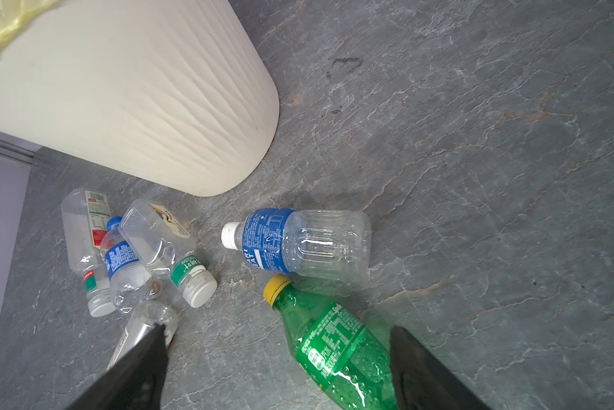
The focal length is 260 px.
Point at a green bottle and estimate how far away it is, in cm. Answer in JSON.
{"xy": [336, 349], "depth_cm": 20.4}
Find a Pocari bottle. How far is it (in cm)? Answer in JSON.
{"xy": [313, 243], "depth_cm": 23.4}
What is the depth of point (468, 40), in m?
0.282
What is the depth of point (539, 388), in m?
0.190
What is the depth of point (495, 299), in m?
0.215
